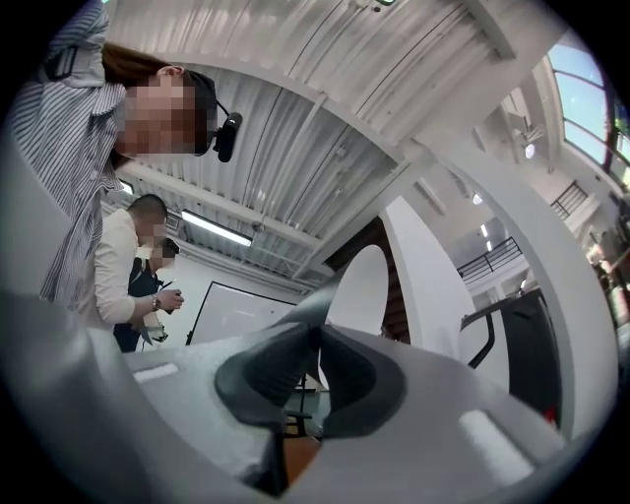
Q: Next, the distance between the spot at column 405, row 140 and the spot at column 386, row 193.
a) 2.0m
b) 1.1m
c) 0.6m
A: c) 0.6m
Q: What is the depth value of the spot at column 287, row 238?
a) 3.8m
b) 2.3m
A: b) 2.3m
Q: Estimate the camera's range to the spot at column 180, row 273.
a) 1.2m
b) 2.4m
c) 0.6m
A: b) 2.4m
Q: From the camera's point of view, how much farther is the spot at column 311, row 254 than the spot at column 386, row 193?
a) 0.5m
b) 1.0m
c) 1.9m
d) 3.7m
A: b) 1.0m
